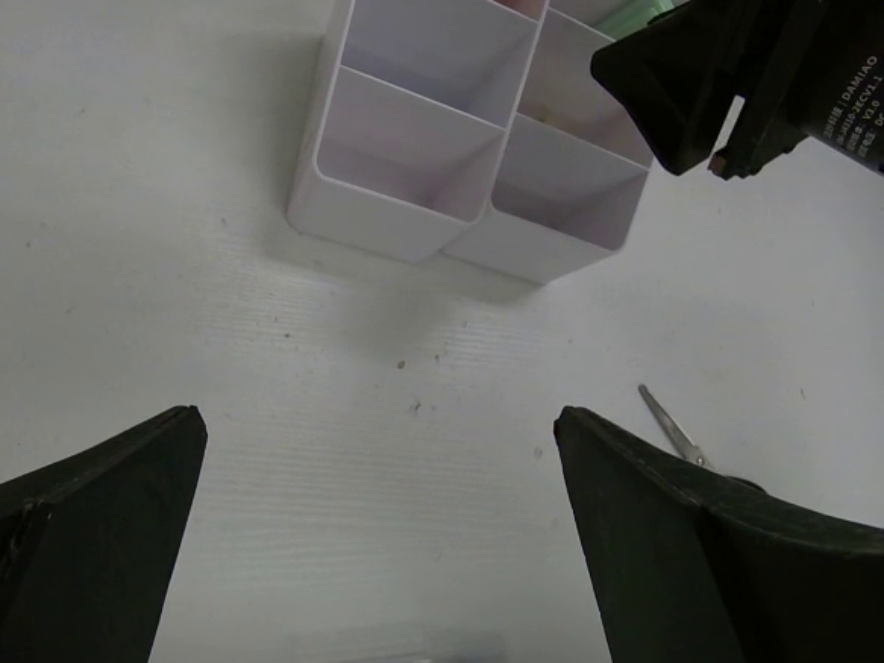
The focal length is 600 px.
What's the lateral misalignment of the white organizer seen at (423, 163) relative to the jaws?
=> Right 0.7 in
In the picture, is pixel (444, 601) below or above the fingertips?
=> Below
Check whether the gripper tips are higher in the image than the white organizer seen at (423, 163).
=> No
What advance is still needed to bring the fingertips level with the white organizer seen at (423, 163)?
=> About 8.6 in
